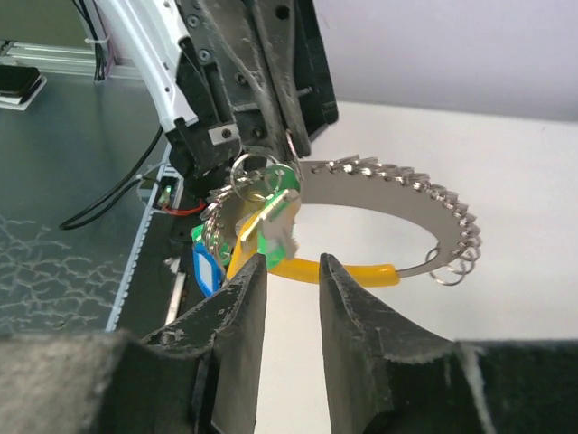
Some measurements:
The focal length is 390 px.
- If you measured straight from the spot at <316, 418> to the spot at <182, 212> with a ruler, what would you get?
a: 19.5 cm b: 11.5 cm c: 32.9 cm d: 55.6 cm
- c
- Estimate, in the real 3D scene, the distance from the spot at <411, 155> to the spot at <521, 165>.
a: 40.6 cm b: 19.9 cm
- b
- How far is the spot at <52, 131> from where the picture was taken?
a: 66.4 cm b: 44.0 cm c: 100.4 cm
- a
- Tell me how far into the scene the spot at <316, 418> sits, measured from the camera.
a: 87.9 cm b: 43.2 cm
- b
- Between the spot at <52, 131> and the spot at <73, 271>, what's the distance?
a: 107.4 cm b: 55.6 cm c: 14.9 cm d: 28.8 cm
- d
